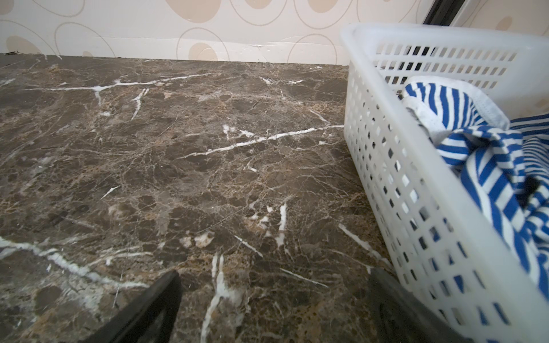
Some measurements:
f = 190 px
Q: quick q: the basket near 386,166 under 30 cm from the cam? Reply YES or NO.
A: YES
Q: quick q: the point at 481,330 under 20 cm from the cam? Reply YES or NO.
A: YES
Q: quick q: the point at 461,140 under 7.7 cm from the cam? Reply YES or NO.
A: NO
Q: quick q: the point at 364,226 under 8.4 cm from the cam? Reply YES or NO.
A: NO
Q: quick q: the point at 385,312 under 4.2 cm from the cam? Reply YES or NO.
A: NO
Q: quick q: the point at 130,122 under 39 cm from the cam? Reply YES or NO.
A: YES
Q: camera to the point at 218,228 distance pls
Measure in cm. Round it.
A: 17
